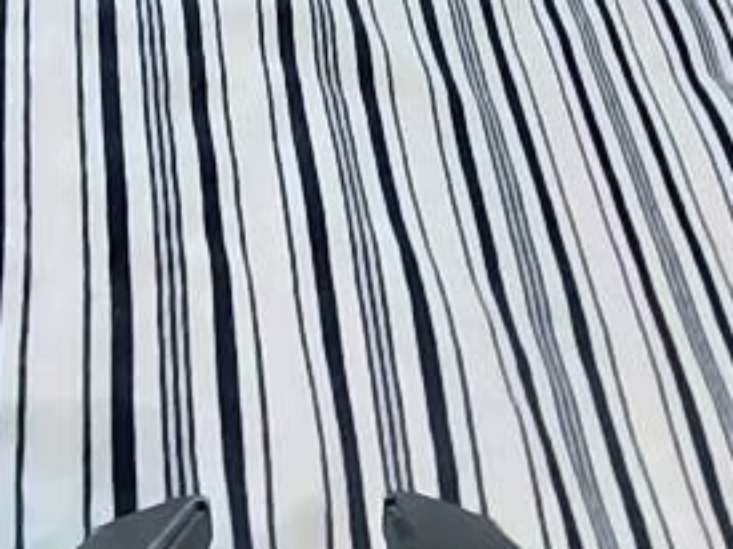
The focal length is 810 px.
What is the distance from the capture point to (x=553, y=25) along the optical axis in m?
0.264

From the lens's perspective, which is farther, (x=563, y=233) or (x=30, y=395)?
(x=563, y=233)

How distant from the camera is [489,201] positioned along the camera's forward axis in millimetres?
209

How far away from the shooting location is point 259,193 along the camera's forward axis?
18.5cm

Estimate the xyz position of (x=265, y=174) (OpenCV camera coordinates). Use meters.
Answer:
(-0.023, -0.022, 0.189)

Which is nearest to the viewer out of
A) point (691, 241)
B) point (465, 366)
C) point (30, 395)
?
point (30, 395)

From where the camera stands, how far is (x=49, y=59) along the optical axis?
0.626ft

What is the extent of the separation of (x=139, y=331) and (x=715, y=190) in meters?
0.165

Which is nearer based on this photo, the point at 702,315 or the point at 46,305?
the point at 46,305

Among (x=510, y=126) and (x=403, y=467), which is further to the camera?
(x=510, y=126)

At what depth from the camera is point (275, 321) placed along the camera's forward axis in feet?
0.541

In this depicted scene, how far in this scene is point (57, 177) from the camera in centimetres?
17.1

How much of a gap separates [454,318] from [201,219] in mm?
59

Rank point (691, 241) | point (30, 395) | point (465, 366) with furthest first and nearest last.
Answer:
point (691, 241), point (465, 366), point (30, 395)

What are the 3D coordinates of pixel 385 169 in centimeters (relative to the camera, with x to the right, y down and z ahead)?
(0.4, -2.4, 20.4)

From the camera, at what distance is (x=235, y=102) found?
200mm

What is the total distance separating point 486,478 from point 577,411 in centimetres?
3.1

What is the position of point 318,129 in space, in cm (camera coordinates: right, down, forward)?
(-1.2, -3.3, 20.4)

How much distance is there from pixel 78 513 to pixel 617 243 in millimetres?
148

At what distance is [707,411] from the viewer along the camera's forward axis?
0.621 ft

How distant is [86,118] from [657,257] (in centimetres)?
14.0

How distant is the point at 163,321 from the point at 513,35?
5.73 inches

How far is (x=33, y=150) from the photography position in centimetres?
17.3
